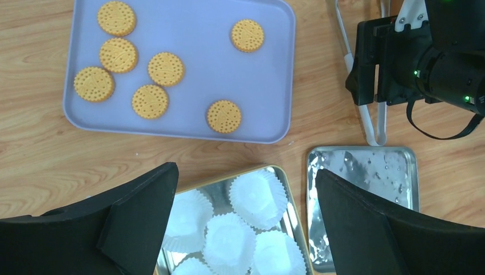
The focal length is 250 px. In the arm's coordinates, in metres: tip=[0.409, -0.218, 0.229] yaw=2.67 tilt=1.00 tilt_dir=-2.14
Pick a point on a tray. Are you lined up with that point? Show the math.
Tray: at (184, 27)
Spot straight below the gripper: (225, 169)
Offset right in the picture: about -0.066 m
Offset up in the picture: about 0.204 m
Picture right, in the arm's axes = (cos(yaw), sin(yaw)) = (cos(2.67), sin(2.67)) = (-0.891, 0.454)
Picture up, in the arm's axes = (-sin(yaw), cos(yaw)) = (-0.454, -0.891)
Move = offset right * picture right + offset up * picture up = -0.066 * (-0.891, 0.454) + 0.204 * (-0.454, -0.891) = (-0.034, -0.212) m
New position = tip + move = (0.409, -0.218) + (-0.034, -0.212) = (0.375, -0.430) m
Distance to move = sqrt((-0.034)^2 + (-0.212)^2) = 0.215 m
Lined up (within 0.02 m)? 0.215 >= 0.02, so no
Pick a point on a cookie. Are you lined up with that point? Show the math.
Cookie: at (225, 112)
Spot straight below the gripper: (225, 169)
Offset right in the picture: about -0.004 m
Offset up in the picture: about 0.081 m
Picture right, in the arm's axes = (cos(yaw), sin(yaw)) = (cos(2.67), sin(2.67)) = (-0.891, 0.454)
Picture up, in the arm's axes = (-sin(yaw), cos(yaw)) = (-0.454, -0.891)
Move = offset right * picture right + offset up * picture up = -0.004 * (-0.891, 0.454) + 0.081 * (-0.454, -0.891) = (-0.033, -0.074) m
New position = tip + move = (0.409, -0.218) + (-0.033, -0.074) = (0.376, -0.292) m
Distance to move = sqrt((-0.033)^2 + (-0.074)^2) = 0.081 m
Lined up (within 0.02 m)? 0.081 >= 0.02, so no
